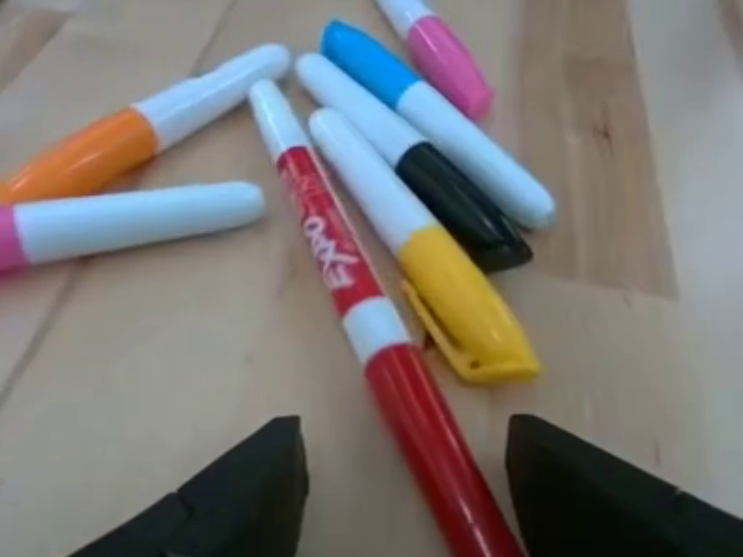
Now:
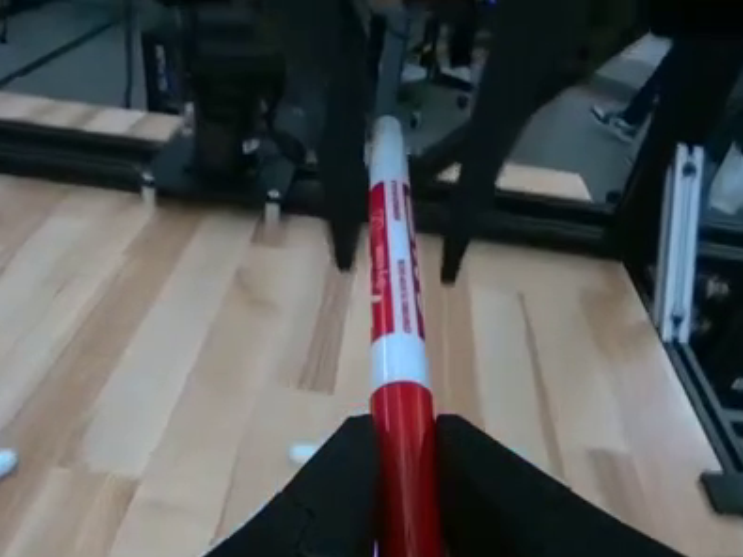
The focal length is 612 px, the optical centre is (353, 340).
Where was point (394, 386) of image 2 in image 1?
moved
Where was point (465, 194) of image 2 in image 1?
moved
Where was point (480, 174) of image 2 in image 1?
moved
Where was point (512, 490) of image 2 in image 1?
on the gripper
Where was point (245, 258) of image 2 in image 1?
out of view
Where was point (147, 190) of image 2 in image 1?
out of view
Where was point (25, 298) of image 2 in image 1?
out of view
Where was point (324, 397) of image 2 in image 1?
out of view
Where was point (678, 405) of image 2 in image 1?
out of view
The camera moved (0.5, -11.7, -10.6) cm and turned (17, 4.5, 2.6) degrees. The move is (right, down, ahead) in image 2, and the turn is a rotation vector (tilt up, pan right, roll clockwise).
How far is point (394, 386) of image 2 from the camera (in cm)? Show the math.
Match in image 1: it moved, so can't triangulate
Estimated depth ≈ 10.7 cm
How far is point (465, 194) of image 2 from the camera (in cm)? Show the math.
Match in image 1: it moved, so can't triangulate
Estimated depth ≈ 15.2 cm
